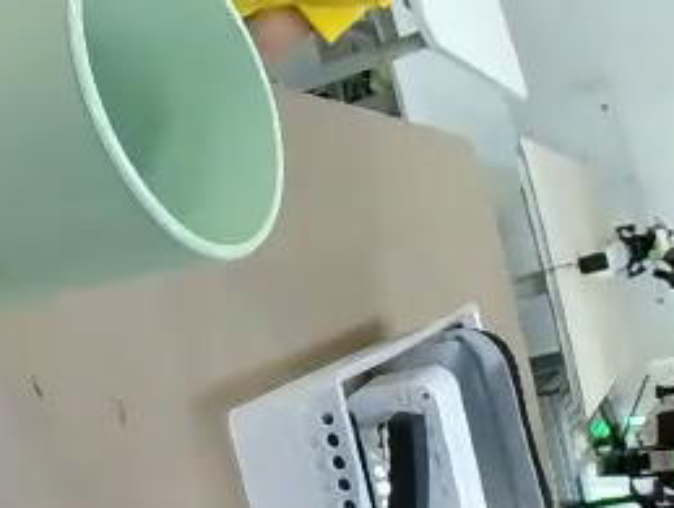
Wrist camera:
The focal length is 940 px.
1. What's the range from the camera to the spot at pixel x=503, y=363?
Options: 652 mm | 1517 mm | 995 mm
652 mm
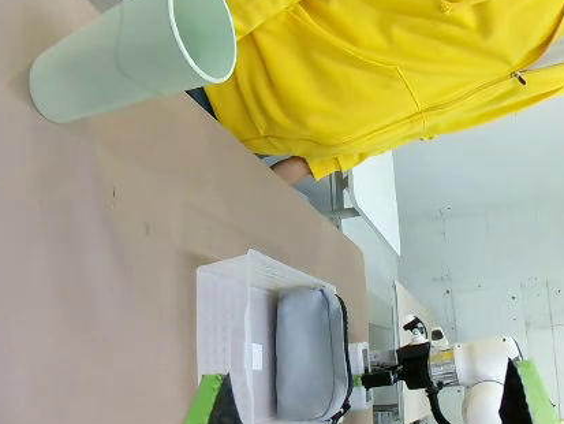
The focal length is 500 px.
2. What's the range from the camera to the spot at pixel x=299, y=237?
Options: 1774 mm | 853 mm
853 mm
